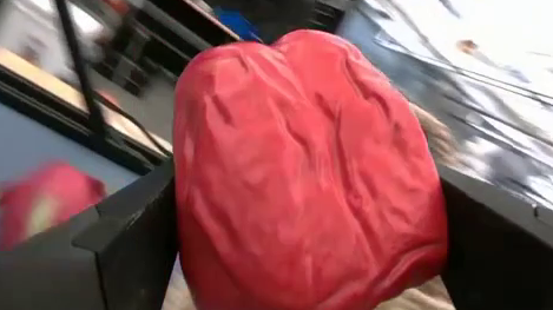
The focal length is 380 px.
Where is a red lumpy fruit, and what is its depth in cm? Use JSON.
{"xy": [307, 164], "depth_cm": 8.7}
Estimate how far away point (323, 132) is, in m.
0.091
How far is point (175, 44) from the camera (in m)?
3.666
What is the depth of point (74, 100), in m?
0.634
